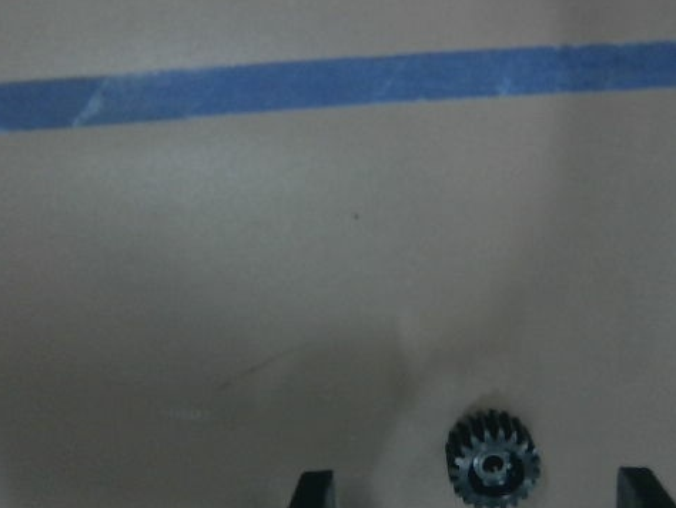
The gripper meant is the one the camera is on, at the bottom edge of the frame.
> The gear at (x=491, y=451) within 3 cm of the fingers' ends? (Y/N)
Y
